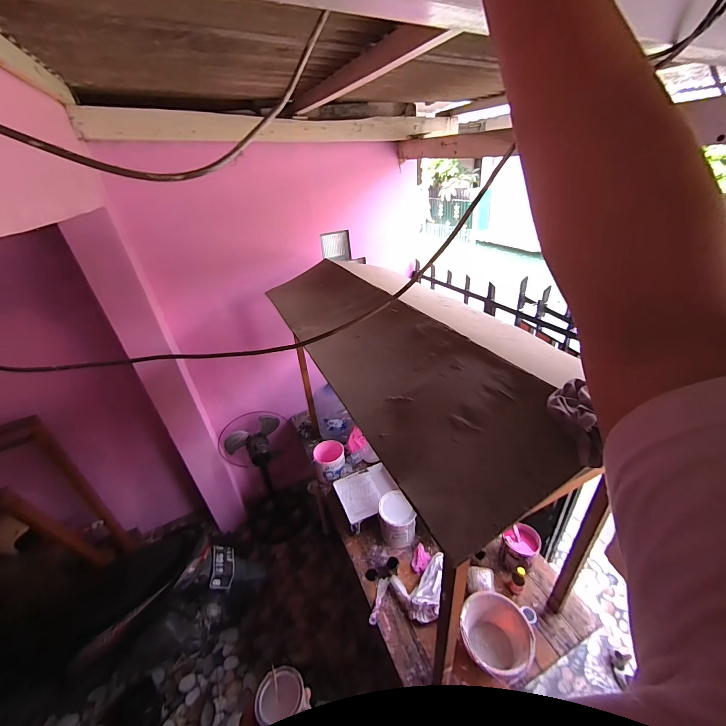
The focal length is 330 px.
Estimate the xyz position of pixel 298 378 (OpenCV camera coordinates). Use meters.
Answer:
(-0.493, 0.121, 2.503)

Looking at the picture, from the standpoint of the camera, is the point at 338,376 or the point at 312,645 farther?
the point at 312,645

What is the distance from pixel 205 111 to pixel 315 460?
6.068 ft

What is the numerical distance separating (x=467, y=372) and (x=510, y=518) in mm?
368

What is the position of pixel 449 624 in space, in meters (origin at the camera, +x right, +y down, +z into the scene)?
(0.232, 0.696, 0.879)

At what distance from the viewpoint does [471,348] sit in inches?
35.29

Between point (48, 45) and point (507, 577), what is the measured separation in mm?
2419

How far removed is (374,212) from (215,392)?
5.265ft

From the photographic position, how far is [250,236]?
1947 millimetres

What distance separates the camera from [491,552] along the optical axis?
1.531 meters

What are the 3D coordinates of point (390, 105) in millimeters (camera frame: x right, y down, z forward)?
(164, -1516, 1937)

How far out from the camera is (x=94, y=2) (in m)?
0.653

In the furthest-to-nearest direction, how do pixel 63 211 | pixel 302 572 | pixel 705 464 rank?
1. pixel 302 572
2. pixel 63 211
3. pixel 705 464

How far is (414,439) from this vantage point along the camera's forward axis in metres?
0.751

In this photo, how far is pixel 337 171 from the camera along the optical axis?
6.327ft

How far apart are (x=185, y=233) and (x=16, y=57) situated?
906 millimetres

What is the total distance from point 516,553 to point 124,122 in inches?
98.46

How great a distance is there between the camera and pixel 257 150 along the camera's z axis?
1.673m

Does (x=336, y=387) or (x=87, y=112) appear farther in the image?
(x=87, y=112)

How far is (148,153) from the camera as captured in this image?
1507mm

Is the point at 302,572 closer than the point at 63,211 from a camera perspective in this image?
No

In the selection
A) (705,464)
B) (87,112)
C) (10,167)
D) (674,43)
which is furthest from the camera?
(87,112)

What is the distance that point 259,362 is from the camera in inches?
91.95
